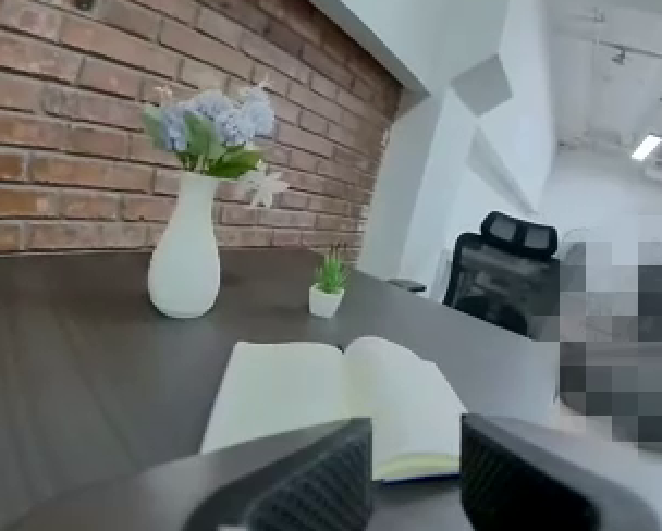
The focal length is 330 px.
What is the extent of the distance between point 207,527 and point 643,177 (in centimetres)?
563.4

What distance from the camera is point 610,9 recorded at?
5.247 feet

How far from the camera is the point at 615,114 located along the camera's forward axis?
3032 mm

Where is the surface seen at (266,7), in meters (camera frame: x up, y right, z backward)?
(0.607, -0.181, -0.680)

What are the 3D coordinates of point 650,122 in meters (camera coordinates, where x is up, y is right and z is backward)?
(1.912, 3.994, -2.757)

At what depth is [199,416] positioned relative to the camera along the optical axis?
0.977 feet

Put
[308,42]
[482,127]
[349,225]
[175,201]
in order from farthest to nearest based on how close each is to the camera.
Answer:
[482,127]
[349,225]
[308,42]
[175,201]

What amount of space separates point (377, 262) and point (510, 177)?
1996 mm

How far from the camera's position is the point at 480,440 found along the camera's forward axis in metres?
0.082

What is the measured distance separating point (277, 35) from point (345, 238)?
2.357ft

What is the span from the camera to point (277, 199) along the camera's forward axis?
940 millimetres

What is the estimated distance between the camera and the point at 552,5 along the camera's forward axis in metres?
1.912

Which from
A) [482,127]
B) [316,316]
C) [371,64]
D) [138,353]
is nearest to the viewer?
[138,353]

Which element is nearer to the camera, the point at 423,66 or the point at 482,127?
the point at 423,66

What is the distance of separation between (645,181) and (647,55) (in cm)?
231.5

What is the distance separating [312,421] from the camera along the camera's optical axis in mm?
302

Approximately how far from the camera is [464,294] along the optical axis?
130.2cm

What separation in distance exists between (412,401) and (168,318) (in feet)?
1.138

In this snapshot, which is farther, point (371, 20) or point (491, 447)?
point (371, 20)

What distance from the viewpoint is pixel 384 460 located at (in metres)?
0.257

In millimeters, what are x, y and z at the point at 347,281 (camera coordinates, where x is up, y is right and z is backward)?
(-41, 40, -823)

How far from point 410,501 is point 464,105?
143.7 centimetres

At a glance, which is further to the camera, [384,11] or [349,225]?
[349,225]
